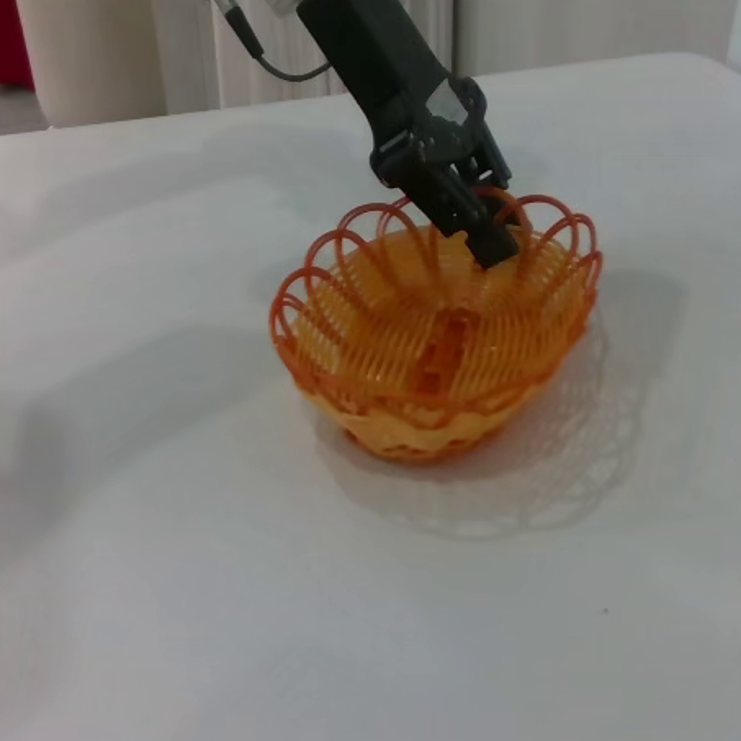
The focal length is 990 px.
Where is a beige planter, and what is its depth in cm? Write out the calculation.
Position in the image: (87, 33)
Edge pixels: (30, 56), (155, 38)
Size in pixels = sqrt((155 - 30)^2 + (56 - 38)^2) = 126 px
Physical size ≈ 27.0 cm
Distance from the camera = focal length * physical size / size in pixels = 990 * 27.0 / 126 = 212.1 cm
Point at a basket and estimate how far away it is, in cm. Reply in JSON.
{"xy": [422, 347], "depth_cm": 42.7}
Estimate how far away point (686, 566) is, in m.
0.327
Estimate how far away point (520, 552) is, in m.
0.336
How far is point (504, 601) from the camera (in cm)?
31.9
